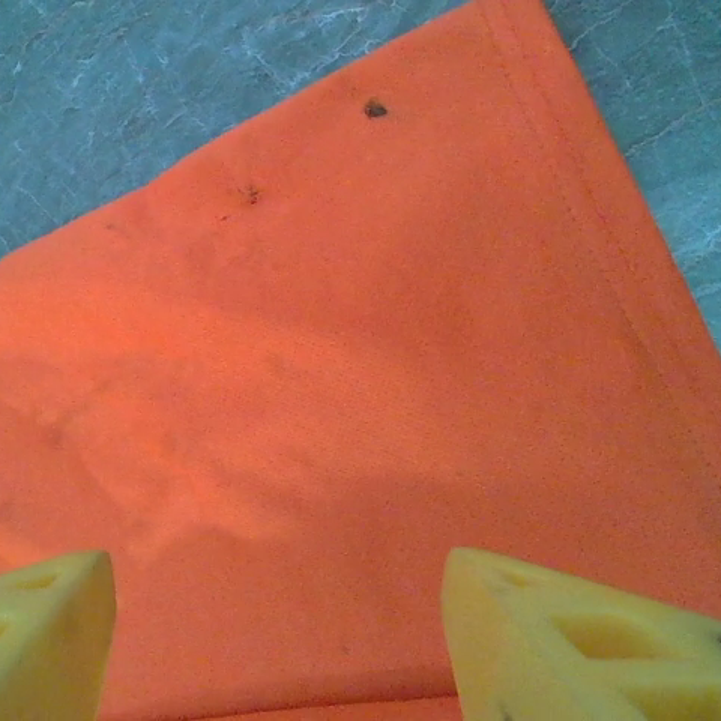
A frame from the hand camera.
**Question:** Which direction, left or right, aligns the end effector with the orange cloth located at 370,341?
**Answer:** right

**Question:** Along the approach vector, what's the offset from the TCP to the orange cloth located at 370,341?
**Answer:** 0.10 m

